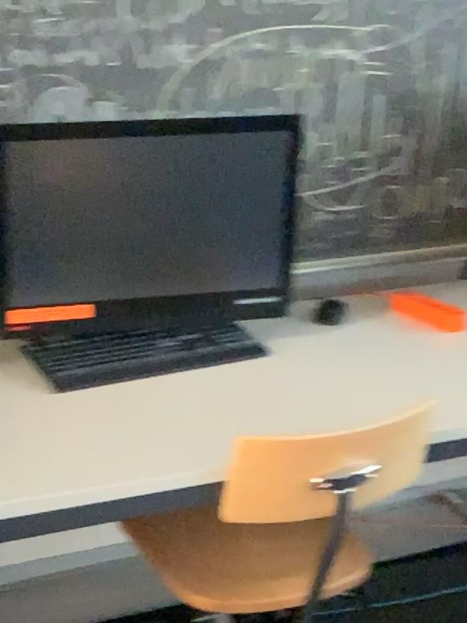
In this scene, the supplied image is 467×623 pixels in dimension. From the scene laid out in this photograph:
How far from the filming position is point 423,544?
3228 millimetres

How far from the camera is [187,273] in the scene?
239 centimetres

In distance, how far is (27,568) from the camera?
291 centimetres

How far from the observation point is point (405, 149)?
113 inches

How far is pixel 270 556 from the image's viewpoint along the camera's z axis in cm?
220

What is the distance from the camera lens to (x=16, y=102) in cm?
244

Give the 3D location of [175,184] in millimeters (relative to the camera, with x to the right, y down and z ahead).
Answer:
(-107, -232, 2332)

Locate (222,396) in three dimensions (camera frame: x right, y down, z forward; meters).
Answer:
(-0.02, 0.15, 2.23)

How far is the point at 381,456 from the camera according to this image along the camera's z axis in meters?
2.03

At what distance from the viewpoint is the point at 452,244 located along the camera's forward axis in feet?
9.83

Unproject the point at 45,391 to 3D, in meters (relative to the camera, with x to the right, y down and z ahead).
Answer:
(-0.33, 0.14, 2.21)

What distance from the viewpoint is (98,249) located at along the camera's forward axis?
231cm
